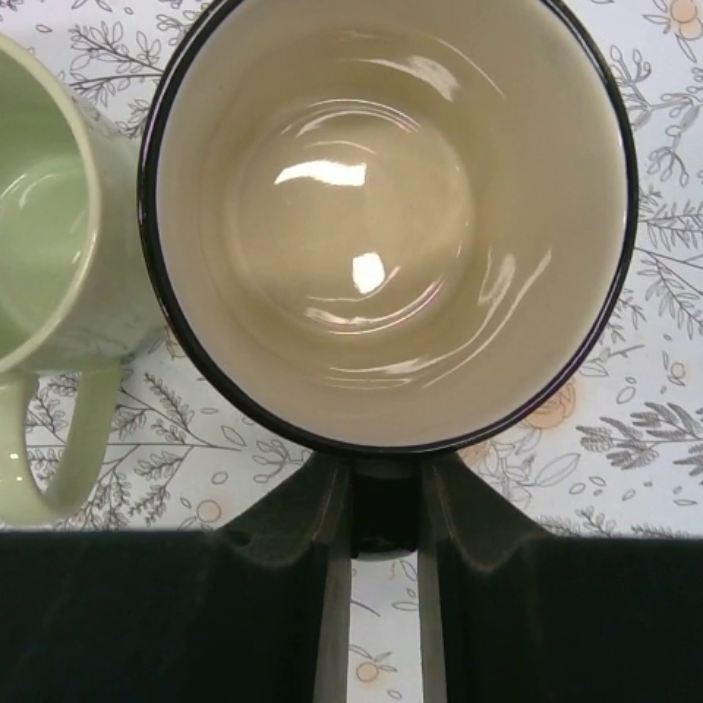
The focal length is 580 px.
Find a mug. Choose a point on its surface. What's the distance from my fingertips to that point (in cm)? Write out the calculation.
Where the fingertips would meet: pixel (389, 432), depth ≈ 14.9 cm
Mug: pixel (388, 189), depth ≈ 11.8 cm
Ahead = object depth - fingertip depth = 11.8 - 14.9 = -3.1 cm
Right of the fingertips ≈ 0.0 cm
Down from the fingertips ≈ -5.4 cm
Straight-line distance = sqrt(ahead^2 + right^2 + down^2) = sqrt((-3.1)^2 + 0.0^2 + (-5.4)^2) = 6.2 cm
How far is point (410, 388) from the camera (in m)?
0.112
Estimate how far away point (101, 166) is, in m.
0.133
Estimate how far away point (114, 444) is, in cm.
22.0
